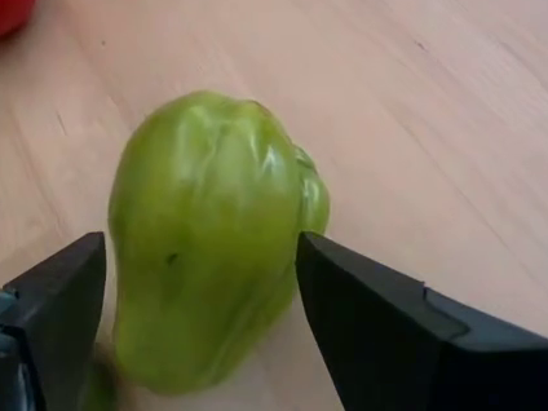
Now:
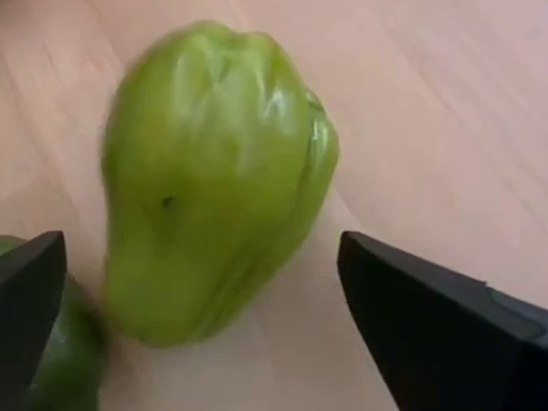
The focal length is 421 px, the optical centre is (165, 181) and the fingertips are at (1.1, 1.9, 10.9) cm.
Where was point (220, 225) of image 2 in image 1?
[221, 279]
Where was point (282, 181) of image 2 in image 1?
[276, 237]
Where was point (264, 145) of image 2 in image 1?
[259, 205]
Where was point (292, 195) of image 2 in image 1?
[287, 249]
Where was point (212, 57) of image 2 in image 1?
[210, 125]
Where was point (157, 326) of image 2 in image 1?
[167, 375]
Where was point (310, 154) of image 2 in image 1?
[302, 212]
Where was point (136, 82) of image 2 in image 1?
[140, 146]
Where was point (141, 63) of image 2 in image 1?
[144, 130]
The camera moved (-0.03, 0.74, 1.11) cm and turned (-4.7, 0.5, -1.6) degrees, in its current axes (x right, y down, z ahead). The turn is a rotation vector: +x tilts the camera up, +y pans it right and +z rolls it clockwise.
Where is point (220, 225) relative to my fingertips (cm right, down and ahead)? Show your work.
Match in image 1: (221, 279)
Lens distortion: small
Without the rotation = (221, 279) rotated by (4.7, -0.5, 1.6) degrees = (214, 245)
Shift in y = 245 - 225 = 20 px
Pixels from centre = 245 - 181 = 64 px
Depth = (focal length · move down - pixels from centre · move ahead) / shift = (421 · 0.74 - 64 · 1.11) / 20 = (311.54 - 71.04) / 20 = 240.5 / 20 = 12.0 cm
Right of the camera = (x - centre x) · depth / focal length = (220 - 165) · 12.0 / 421 = 1.6 cm
Down from the camera = (y - centre y) · depth / focal length = (225 - 181) · 12.0 / 421 = 1.3 cm
Offset = (right, down, depth) - fingertips = (1.6, 1.3, 12.0) - (1.1, 1.9, 10.9) = (0.5, -0.6, 1.1) cm
Between the fingers? maybe
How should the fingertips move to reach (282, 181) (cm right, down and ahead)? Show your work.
Match in image 1: (276, 237)
Lens distortion: small
Without the rotation = (276, 237) rotated by (4.7, -0.5, 1.6) degrees = (270, 205)
Shift in y = 205 - 181 = 24 px
Pixels from centre = 205 - 181 = 24 px
Depth = (focal length · move down - pixels from centre · move ahead) / shift = (421 · 0.74 - 24 · 1.11) / 24 = (311.54 - 26.64) / 24 = 284.9 / 24 = 11.9 cm
Right of the camera = (x - centre x) · depth / focal length = (282 - 165) · 11.9 / 421 = 3.3 cm
Down from the camera = (y - centre y) · depth / focal length = (181 - 181) · 11.9 / 421 = 0.0 cm
Offset = (right, down, depth) - fingertips = (3.3, 0.0, 11.9) - (1.1, 1.9, 10.9) = (2.2, -1.9, 1.0) cm
Between the fingers? no
